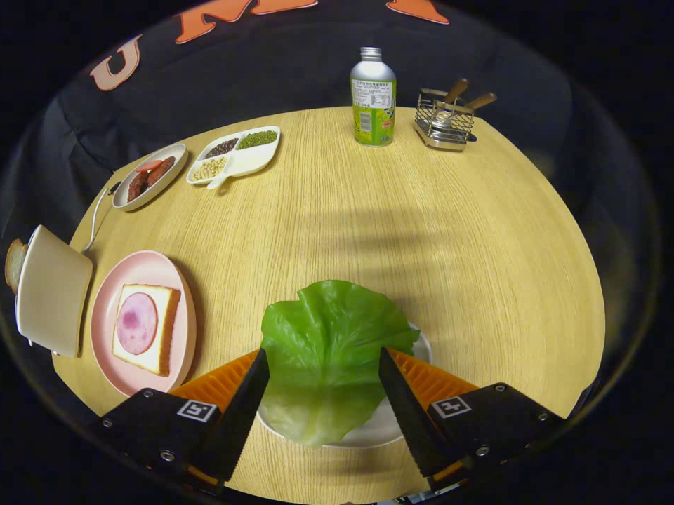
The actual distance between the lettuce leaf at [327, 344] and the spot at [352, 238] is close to 5.3 inches.
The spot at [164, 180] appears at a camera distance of 12.4 inches.
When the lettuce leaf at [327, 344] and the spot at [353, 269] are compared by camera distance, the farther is the spot at [353, 269].
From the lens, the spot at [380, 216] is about 9.9 inches away.
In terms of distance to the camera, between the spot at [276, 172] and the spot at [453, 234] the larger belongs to the spot at [276, 172].
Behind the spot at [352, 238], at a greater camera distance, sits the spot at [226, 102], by 9.0 inches.
